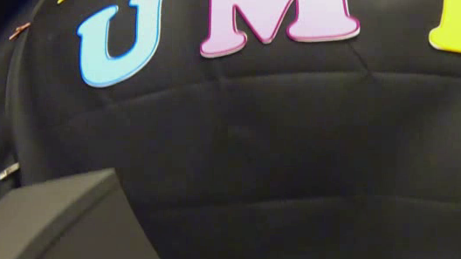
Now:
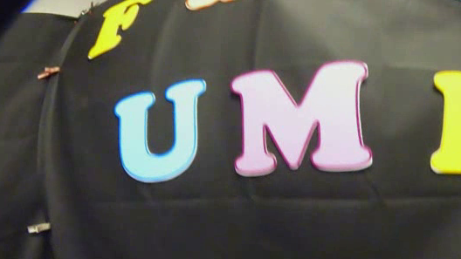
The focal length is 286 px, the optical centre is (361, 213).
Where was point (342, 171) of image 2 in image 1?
[324, 41]
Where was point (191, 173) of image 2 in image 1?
[152, 65]
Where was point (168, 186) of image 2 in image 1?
[129, 85]
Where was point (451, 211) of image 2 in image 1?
[451, 92]
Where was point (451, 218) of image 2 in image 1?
[451, 101]
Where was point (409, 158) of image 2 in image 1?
[403, 32]
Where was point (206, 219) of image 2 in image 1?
[172, 112]
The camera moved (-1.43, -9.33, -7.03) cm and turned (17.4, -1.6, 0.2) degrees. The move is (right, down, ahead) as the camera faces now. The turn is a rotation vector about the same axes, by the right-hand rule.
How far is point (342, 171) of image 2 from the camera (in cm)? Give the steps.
Same point in image 1: (324, 41)
Lens distortion: too large to triangulate
Depth ≈ 52.1 cm
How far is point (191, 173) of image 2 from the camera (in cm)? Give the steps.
Same point in image 1: (152, 65)
Lens distortion: too large to triangulate
Depth ≈ 50.9 cm
